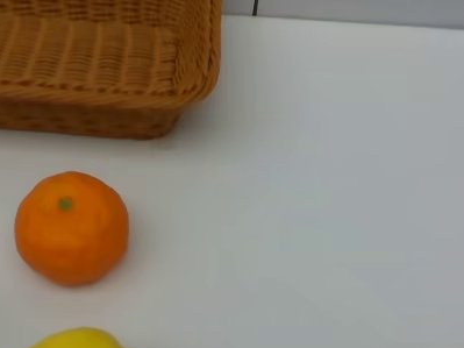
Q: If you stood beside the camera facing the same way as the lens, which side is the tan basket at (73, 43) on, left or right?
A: Left
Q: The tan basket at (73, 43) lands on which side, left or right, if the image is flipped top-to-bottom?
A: Left
